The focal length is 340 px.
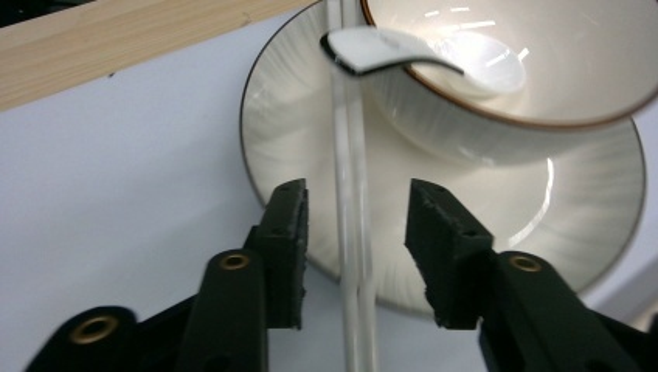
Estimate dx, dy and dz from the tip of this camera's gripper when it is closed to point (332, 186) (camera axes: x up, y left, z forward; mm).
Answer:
(6, 8, 49)

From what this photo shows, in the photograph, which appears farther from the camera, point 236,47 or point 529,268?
point 236,47

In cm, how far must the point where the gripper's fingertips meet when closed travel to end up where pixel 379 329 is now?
6.3

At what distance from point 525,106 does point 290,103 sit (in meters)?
0.12

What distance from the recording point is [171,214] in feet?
0.52

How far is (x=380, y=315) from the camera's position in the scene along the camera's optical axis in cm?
14.5

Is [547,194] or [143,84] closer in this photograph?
[547,194]

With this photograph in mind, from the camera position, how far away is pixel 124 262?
0.490 ft

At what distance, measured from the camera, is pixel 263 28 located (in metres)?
0.21

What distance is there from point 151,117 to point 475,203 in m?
0.17

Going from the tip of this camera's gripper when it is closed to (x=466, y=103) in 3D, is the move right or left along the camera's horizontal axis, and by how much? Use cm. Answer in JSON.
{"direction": "right", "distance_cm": 3.1}

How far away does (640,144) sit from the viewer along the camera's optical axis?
0.15m

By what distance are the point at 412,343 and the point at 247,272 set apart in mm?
104

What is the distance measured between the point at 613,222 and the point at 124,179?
0.22 metres

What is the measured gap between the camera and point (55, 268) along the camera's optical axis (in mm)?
147

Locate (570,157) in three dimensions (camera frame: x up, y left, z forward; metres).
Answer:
(0.014, -0.121, 0.166)

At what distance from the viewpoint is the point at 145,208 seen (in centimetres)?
16.0

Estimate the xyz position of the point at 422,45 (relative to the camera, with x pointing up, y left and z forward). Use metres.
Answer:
(0.047, -0.032, 0.111)

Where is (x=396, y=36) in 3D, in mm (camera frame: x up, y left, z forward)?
(45, -21, 102)

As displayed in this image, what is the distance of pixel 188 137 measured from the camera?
0.18 meters

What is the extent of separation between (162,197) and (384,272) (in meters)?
0.11

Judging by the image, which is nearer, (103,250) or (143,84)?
(103,250)

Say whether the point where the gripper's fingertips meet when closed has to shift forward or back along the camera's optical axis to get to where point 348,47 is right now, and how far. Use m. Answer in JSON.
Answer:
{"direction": "back", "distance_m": 0.024}

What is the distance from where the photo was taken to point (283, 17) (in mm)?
216

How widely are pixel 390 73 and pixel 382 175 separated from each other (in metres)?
0.06

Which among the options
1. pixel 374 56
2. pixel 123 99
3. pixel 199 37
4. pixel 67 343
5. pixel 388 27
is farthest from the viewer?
pixel 199 37

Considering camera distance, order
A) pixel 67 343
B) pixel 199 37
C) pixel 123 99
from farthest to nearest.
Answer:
pixel 199 37 > pixel 123 99 > pixel 67 343
